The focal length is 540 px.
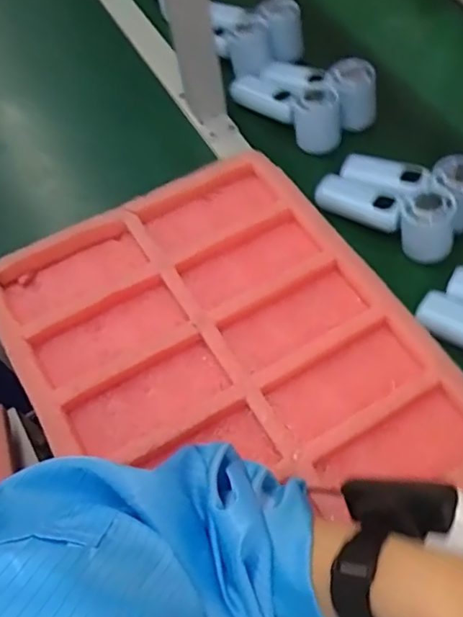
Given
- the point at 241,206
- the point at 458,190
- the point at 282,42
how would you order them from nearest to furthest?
the point at 458,190
the point at 241,206
the point at 282,42

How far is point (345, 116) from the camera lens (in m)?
0.65

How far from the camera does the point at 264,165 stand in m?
0.61

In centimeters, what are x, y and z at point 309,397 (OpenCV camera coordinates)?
(7.1, 8.1, 48.0)

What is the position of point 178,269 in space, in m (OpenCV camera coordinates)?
(-0.049, -0.035, 0.548)

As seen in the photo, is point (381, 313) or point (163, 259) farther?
point (163, 259)

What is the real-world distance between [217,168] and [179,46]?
0.437 feet

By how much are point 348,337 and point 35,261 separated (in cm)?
32.2

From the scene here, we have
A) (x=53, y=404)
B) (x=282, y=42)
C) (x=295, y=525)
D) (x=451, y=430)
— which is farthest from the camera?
(x=282, y=42)

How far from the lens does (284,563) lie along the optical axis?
0.977 feet

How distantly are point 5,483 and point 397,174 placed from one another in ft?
1.56

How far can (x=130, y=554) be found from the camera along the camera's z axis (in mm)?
259

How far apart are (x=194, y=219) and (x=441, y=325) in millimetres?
277

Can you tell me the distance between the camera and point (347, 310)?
51.4 centimetres

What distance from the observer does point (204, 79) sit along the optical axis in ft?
2.13

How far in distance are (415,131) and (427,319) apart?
1.169ft

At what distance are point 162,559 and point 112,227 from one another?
398mm

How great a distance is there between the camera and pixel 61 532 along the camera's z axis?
0.851ft

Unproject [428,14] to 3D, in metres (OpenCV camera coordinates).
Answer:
(0.295, -0.431, 0.841)

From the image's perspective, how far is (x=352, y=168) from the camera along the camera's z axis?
0.61 meters

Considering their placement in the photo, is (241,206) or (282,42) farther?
(282,42)

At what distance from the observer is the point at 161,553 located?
26.8cm
